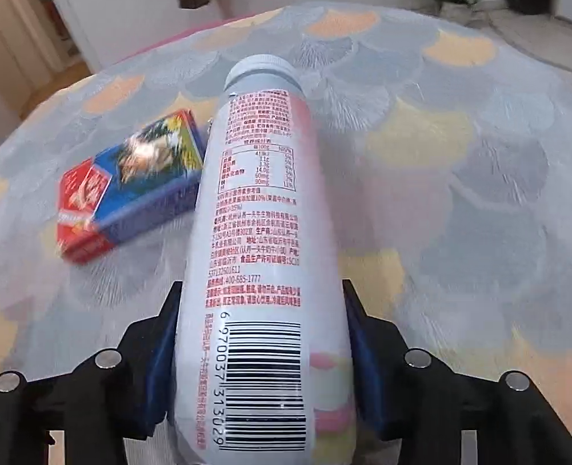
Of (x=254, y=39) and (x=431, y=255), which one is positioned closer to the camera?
(x=431, y=255)

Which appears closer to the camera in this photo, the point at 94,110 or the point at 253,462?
the point at 253,462

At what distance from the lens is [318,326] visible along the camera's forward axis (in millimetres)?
83

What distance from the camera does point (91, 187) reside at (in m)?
0.159

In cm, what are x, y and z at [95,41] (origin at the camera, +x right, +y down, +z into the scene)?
(-86.0, -85.7, 125.2)

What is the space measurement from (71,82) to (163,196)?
2.644m

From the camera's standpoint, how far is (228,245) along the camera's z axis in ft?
0.309

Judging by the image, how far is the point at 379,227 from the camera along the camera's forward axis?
5.45 inches

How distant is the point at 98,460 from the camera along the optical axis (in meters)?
0.045

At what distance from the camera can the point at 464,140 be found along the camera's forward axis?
0.499ft

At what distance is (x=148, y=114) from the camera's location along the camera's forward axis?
21.6cm

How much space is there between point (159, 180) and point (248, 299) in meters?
0.091

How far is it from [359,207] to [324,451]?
10.0 cm

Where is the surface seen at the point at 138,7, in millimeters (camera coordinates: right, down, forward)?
(-631, -969, 1198)

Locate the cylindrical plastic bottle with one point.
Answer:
(264,270)

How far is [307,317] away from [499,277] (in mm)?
82

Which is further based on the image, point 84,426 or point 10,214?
point 10,214

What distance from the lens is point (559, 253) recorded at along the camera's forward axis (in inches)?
4.43
